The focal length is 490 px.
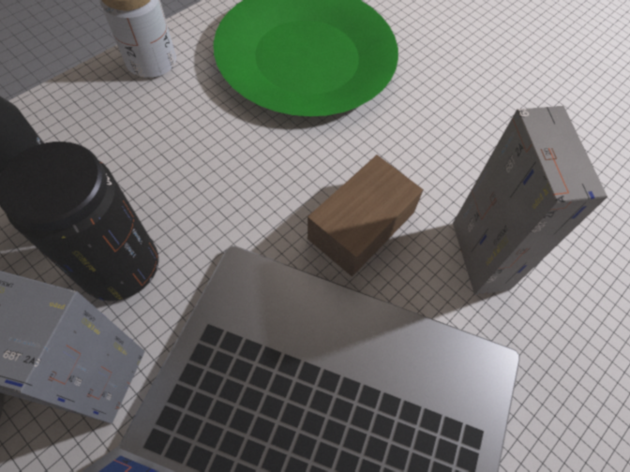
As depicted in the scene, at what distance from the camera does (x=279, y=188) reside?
53.8 centimetres

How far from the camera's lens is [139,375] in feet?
1.457

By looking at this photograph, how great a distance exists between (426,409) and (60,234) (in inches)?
12.68

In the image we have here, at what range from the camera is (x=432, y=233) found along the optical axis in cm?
51.6

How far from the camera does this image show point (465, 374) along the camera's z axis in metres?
0.436

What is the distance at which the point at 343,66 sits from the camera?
0.620 m

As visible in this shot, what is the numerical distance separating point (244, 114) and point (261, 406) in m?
0.335

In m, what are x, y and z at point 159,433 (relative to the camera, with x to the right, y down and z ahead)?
(-0.127, 0.162, 0.410)

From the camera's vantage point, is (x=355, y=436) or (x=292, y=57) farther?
(x=292, y=57)

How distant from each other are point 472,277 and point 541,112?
184 millimetres

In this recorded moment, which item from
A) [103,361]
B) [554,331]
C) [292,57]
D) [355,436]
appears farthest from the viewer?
[292,57]

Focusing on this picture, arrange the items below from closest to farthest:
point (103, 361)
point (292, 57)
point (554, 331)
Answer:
point (103, 361) < point (554, 331) < point (292, 57)

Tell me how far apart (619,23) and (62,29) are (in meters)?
1.715

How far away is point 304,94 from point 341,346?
0.316 meters

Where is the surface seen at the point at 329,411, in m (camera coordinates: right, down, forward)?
(0.013, 0.152, 0.420)

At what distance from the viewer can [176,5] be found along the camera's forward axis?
1805 mm

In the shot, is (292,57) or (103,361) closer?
(103,361)

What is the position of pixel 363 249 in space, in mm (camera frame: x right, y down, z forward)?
(46, 13, 453)

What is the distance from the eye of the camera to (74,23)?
68.59 inches

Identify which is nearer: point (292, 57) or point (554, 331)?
point (554, 331)

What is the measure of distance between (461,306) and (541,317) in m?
0.082

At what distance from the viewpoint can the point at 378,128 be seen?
1.905 feet

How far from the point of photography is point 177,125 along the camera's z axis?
0.574 metres
